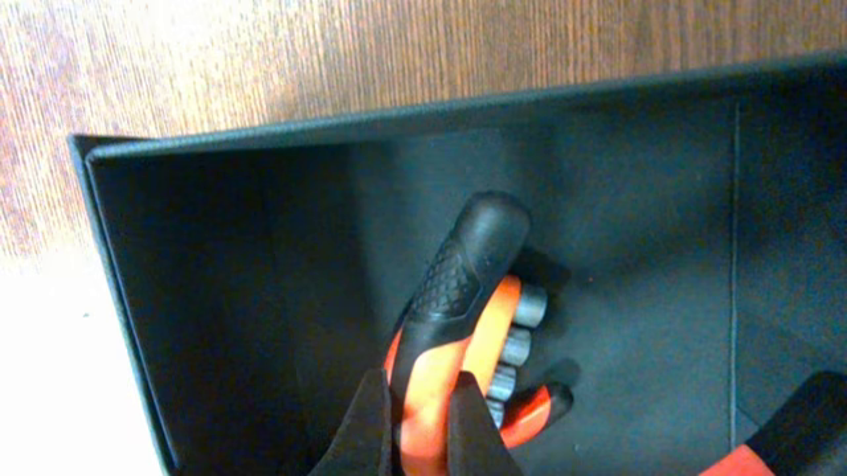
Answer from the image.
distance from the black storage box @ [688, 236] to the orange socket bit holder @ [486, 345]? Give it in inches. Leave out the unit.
3
